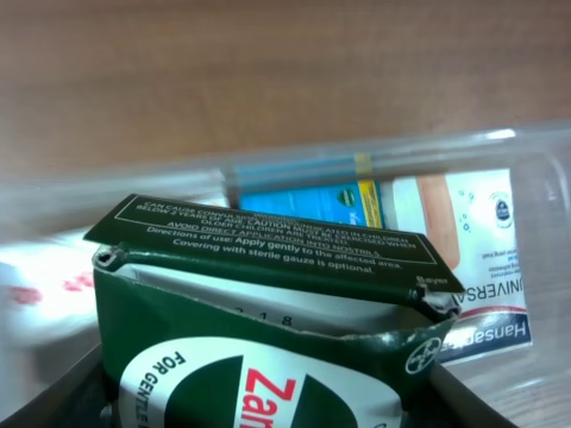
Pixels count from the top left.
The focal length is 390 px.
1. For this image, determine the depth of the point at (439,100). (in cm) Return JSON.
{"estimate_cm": 27.9}
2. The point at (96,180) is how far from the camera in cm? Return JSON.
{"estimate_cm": 21.6}
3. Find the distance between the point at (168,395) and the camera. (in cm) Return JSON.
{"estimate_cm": 6.9}
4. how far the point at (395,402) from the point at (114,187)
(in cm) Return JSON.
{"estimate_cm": 19.9}
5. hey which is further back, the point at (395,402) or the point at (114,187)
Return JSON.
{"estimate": "point at (114,187)"}
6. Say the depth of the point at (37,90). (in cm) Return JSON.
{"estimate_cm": 21.1}
